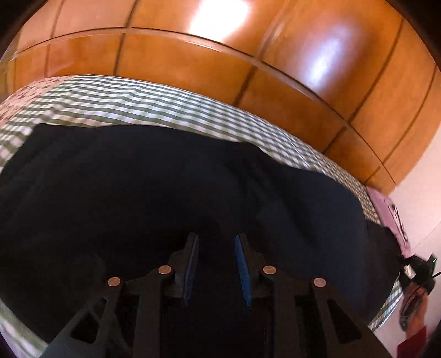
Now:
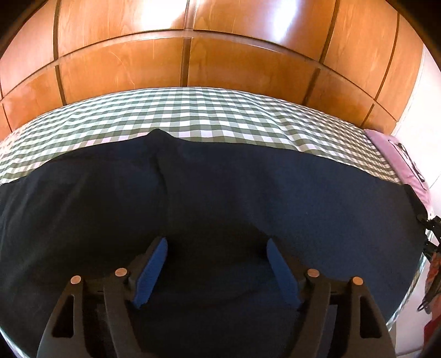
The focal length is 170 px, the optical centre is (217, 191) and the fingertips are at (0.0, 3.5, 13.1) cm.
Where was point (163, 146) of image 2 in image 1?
[256, 159]
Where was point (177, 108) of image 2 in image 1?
[239, 129]
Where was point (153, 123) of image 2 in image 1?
[223, 135]
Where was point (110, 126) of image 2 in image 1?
[180, 119]
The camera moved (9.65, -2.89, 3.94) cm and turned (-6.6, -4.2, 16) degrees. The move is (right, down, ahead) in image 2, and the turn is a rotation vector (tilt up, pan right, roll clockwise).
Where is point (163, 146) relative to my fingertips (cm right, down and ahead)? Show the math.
Same point in image 1: (256, 159)
Lens distortion: small
Corrected for the turn = (256, 159) rotated by (6.6, 4.2, -16) degrees = (257, 126)
Disparity in x = 257 − 163 = 94 px
Pixels from centre = 257 − 217 = 40 px
Depth = (focal length × move right − pixels from centre × move ahead) ÷ disparity = (170 × 9.65 − 40 × 3.94) ÷ 94 = (1640.5 − 157.6) ÷ 94 = 1482.9 ÷ 94 = 15.8 cm
Right of the camera ≈ -5.2 cm
Down from the camera ≈ -4.4 cm
From the fingertips = (right, down, depth) − fingertips = (-5.2, -4.4, 15.8) − (0.0, 3.5, 13.1) = (-5.2, -7.9, 2.7) cm
Between the fingers? no
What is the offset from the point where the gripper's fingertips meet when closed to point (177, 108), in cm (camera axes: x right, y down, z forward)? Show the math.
Same point in image 1: (239, 129)
Lens distortion: too large to triangulate
Depth ≈ 27.1 cm
Right of the camera ≈ -7.0 cm
Down from the camera ≈ -14.6 cm
From the fingertips = (right, down, depth) − fingertips = (-7.0, -14.6, 27.1) − (0.0, 3.5, 13.1) = (-7.0, -18.1, 14.0) cm
Between the fingers? no
